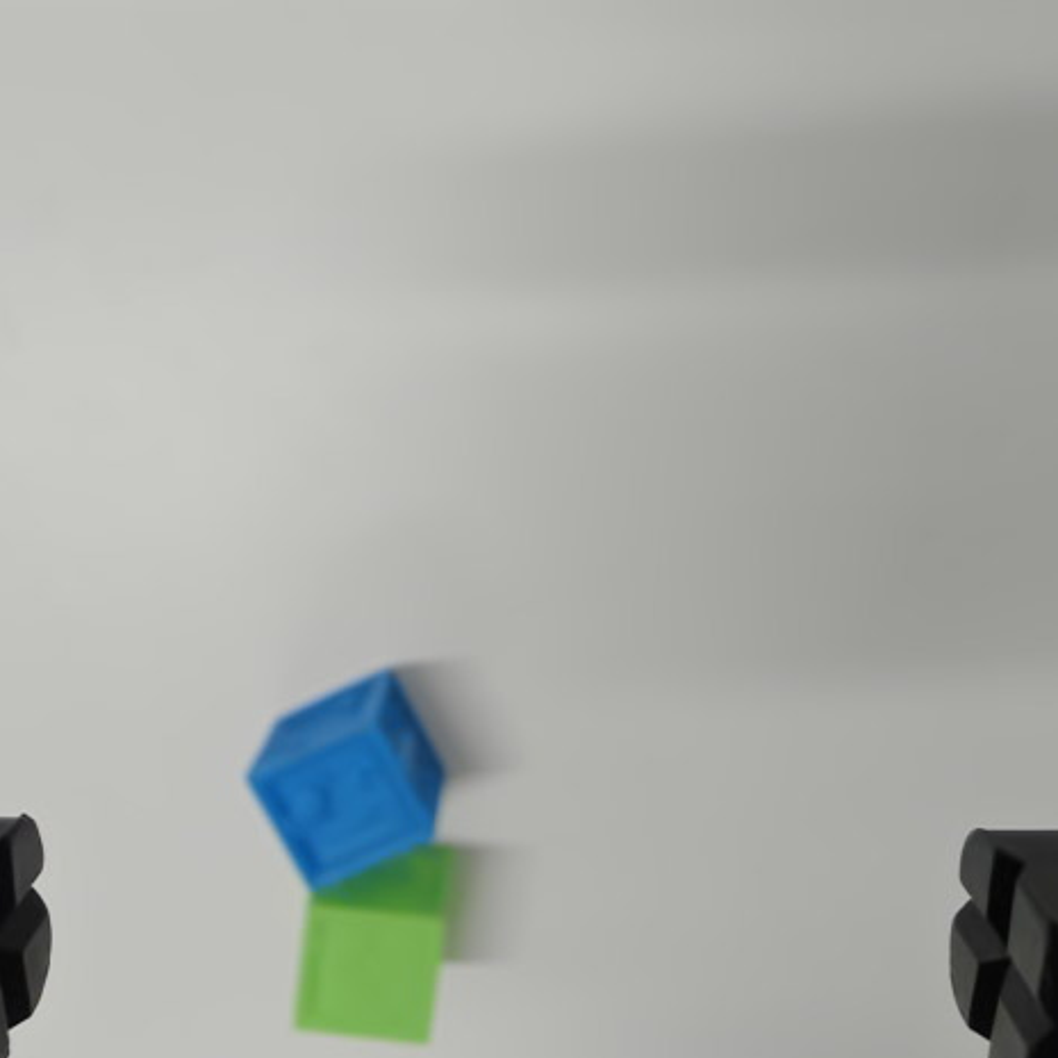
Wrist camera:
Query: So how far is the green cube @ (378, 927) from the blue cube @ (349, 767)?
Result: 6.5 cm
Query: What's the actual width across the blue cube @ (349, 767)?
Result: 6.7 cm
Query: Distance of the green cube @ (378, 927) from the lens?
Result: 44.0 cm
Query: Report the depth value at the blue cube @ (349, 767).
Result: 42.8 cm
